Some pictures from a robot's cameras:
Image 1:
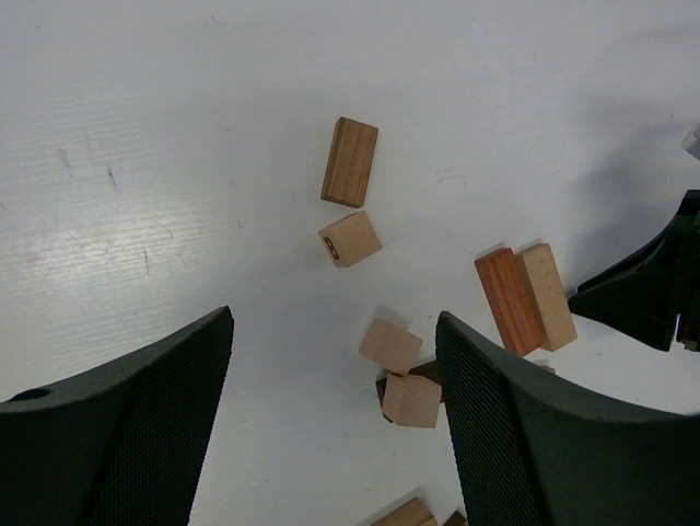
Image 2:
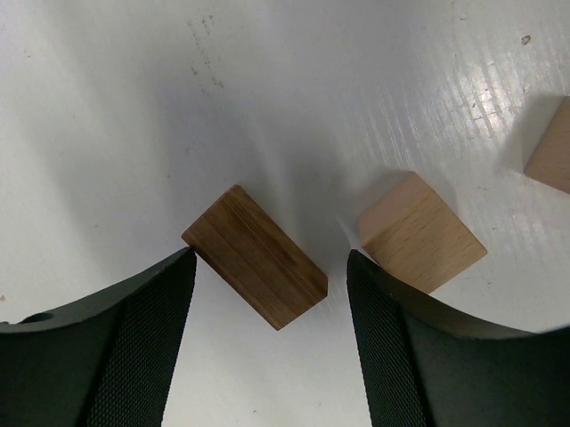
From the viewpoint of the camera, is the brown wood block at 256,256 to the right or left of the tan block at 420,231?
left
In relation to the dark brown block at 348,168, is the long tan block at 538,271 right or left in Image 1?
right
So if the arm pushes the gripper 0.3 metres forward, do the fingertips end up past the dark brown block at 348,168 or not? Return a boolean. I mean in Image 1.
true
